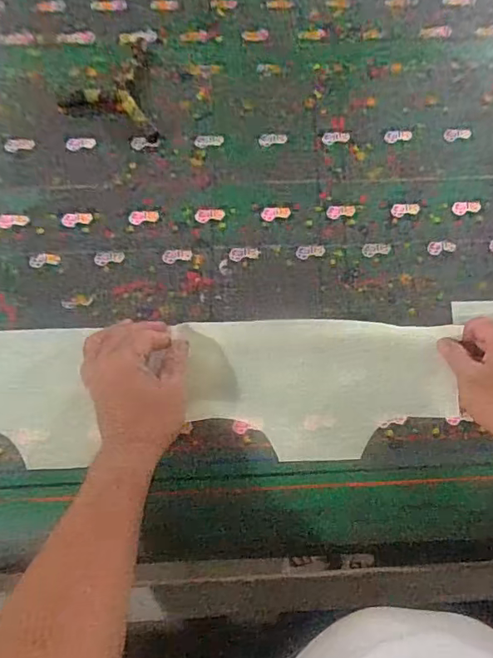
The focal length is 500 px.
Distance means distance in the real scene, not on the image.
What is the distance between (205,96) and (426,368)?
0.44m

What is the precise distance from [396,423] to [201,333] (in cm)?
23.0

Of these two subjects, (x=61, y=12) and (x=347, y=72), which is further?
(x=61, y=12)

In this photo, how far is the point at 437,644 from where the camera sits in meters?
0.32

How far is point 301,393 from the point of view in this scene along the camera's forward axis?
537mm

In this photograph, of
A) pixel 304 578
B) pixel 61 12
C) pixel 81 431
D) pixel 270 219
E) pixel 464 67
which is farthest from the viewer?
pixel 61 12

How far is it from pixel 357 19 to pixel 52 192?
17.72 inches

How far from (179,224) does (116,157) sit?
0.389 ft

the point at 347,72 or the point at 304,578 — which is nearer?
the point at 304,578

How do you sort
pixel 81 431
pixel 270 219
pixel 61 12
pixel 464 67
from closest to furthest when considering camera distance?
1. pixel 81 431
2. pixel 270 219
3. pixel 464 67
4. pixel 61 12

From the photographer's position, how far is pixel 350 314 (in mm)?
562

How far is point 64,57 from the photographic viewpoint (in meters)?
0.74

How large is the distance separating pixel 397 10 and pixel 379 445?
0.58 m

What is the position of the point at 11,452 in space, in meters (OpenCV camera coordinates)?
(-0.241, 0.136, 0.542)

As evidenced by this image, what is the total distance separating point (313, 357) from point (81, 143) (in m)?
0.39

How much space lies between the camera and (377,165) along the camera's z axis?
637mm

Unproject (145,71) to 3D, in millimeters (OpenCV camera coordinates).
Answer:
(-116, -305, 720)

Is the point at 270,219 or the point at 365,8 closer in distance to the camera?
the point at 270,219

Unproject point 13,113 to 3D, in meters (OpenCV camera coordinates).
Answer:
(-0.274, -0.247, 0.722)

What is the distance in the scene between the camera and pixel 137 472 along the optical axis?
0.46 metres

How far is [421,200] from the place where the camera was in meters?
0.61

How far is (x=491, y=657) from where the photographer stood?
310mm

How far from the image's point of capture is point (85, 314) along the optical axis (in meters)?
0.60
